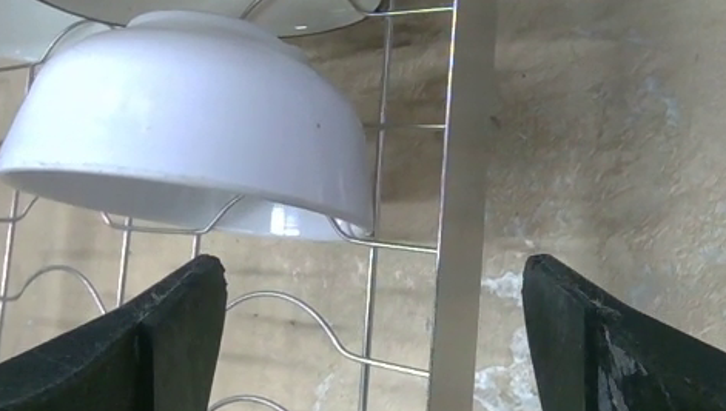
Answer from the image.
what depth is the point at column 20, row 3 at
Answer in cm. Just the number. 31.1
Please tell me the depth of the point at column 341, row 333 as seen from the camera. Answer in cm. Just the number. 27.9
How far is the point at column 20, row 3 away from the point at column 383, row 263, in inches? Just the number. 8.2
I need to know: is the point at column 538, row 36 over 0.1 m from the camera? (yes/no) Yes.
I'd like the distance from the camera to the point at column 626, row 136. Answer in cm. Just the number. 22.6
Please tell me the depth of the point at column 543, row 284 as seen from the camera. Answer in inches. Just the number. 5.2
